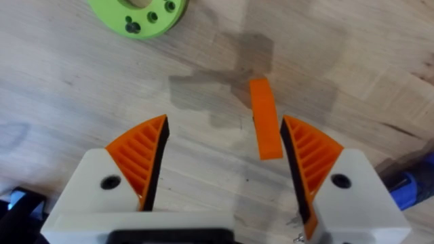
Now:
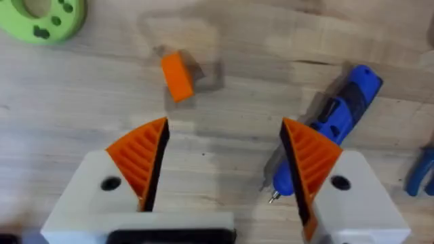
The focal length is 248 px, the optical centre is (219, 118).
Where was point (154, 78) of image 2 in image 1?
[229, 99]
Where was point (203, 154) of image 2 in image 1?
[247, 179]
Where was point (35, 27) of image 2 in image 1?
[127, 18]
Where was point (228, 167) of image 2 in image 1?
[267, 198]
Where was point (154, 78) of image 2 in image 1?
[230, 98]
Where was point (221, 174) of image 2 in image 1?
[258, 201]
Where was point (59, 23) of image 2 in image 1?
[154, 20]
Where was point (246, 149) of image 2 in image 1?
[292, 187]
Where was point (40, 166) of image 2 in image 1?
[86, 145]
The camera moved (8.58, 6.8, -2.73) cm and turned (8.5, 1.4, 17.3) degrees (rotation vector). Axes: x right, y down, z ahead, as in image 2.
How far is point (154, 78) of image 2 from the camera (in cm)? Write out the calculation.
In image 1: (229, 99)
Lens distortion: small
Without the rotation = (229, 99) rotated by (-8.5, -1.4, -17.3) degrees = (222, 134)
Parallax in x = 222 - 154 = 68 px
Pixels from centre = 222 - 219 = 3 px
Depth = (focal length * move right - pixels from centre * move ahead) / parallax = (248 * 8.58 - 3 * (-2.73)) / 68 = (2127.84 - (-8.19)) / 68 = 2136.03 / 68 = 31.4 cm
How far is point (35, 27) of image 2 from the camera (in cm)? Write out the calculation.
In image 1: (127, 18)
Lens distortion: small
Without the rotation = (127, 18) rotated by (-8.5, -1.4, -17.3) degrees = (104, 89)
Parallax in x = 104 - 35 = 69 px
Pixels from centre = 104 - 219 = -115 px
Depth = (focal length * move right - pixels from centre * move ahead) / parallax = (248 * 8.58 - (-115) * (-2.73)) / 69 = (2127.84 - 313.95) / 69 = 1813.89 / 69 = 26.3 cm
